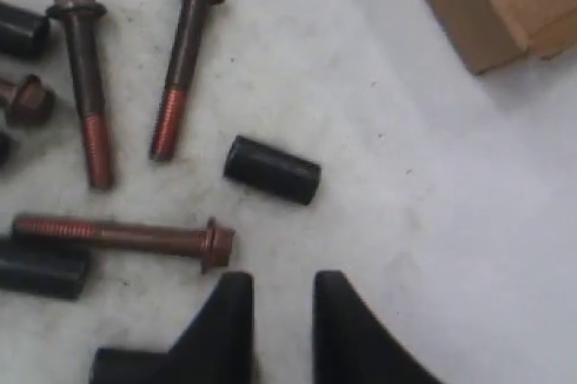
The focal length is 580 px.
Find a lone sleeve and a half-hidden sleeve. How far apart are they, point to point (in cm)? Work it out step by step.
Lone sleeve: pixel (273, 171), depth: about 20.7 cm
Half-hidden sleeve: pixel (125, 373), depth: about 19.0 cm
Offset across the image: about 8.1 cm
Depth offset = 20.7 - 19.0 = 1.7 cm
Total distance = sqrt(offset across the image^2 + depth offset^2) = sqrt(8.1^2 + 1.7^2) = 8.3 cm
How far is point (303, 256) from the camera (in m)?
0.218
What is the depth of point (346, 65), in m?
0.230
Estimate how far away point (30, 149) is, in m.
0.206
